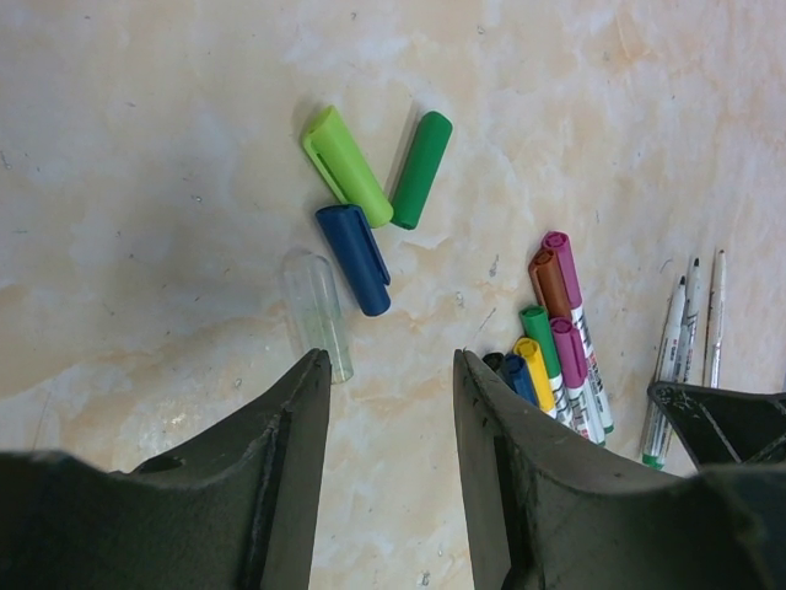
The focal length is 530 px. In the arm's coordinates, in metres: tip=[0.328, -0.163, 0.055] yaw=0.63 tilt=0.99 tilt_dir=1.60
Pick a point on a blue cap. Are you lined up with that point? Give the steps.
Blue cap: at (355, 241)
Spot straight below the gripper: (325, 345)
Offset right in the image: about 0.009 m
Offset up in the image: about 0.034 m
Image right, in the arm's axes = (cos(yaw), sin(yaw)) = (cos(0.63), sin(0.63)) = (0.808, 0.589)
Image up, in the arm's axes = (-sin(yaw), cos(yaw)) = (-0.589, 0.808)
Move = offset right * image right + offset up * image up = 0.009 * (0.808, 0.589) + 0.034 * (-0.589, 0.808) = (-0.013, 0.033) m
Target = tip + move = (0.328, -0.163) + (-0.013, 0.033) = (0.315, -0.130) m
Distance to move = sqrt((-0.013)^2 + 0.033^2) = 0.035 m
Lined up (within 0.02 m)? 0.035 >= 0.02, so no
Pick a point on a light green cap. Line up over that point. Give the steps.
Light green cap: at (346, 166)
Spot straight below the gripper: (325, 345)
Offset right in the image: about 0.005 m
Offset up in the image: about 0.058 m
Image right, in the arm's axes = (cos(yaw), sin(yaw)) = (cos(0.63), sin(0.63)) = (0.808, 0.589)
Image up, in the arm's axes = (-sin(yaw), cos(yaw)) = (-0.589, 0.808)
Move = offset right * image right + offset up * image up = 0.005 * (0.808, 0.589) + 0.058 * (-0.589, 0.808) = (-0.030, 0.050) m
Target = tip + move = (0.328, -0.163) + (-0.030, 0.050) = (0.298, -0.113) m
Distance to move = sqrt((-0.030)^2 + 0.050^2) = 0.058 m
Lined up before the move (within 0.02 m)? 0.058 >= 0.02, so no
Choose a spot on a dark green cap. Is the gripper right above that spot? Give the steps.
Dark green cap: at (420, 170)
Spot straight below the gripper: (325, 345)
Offset right in the image: about 0.039 m
Offset up in the image: about 0.059 m
Image right, in the arm's axes = (cos(yaw), sin(yaw)) = (cos(0.63), sin(0.63)) = (0.808, 0.589)
Image up, in the arm's axes = (-sin(yaw), cos(yaw)) = (-0.589, 0.808)
Move = offset right * image right + offset up * image up = 0.039 * (0.808, 0.589) + 0.059 * (-0.589, 0.808) = (-0.003, 0.071) m
Target = tip + move = (0.328, -0.163) + (-0.003, 0.071) = (0.325, -0.092) m
Distance to move = sqrt((-0.003)^2 + 0.071^2) = 0.071 m
Lined up (within 0.02 m)? 0.071 >= 0.02, so no
